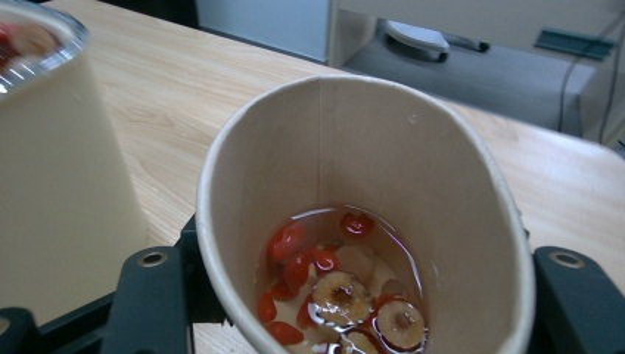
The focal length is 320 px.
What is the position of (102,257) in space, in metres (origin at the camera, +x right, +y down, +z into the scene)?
(-0.108, 0.042, 0.165)

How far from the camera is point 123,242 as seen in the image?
0.586 ft

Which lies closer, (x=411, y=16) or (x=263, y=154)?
(x=263, y=154)

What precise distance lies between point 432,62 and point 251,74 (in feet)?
5.329

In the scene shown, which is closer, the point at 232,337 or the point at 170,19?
the point at 232,337

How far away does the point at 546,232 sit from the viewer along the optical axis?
0.231 metres

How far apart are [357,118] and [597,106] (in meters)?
1.665

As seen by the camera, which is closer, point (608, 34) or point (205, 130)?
point (205, 130)

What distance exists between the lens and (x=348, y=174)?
5.24 inches

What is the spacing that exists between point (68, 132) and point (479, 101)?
5.395 feet

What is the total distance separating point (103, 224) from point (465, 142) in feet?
0.550

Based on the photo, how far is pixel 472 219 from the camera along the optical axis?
0.272 ft

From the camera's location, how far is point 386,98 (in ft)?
0.330

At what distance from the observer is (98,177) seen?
0.491 ft

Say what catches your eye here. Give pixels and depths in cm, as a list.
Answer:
- cup (369, 221): 13.8 cm

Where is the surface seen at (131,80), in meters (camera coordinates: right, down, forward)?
(-0.200, -0.107, 0.354)

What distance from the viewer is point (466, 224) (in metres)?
0.086

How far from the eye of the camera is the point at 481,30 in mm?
1161
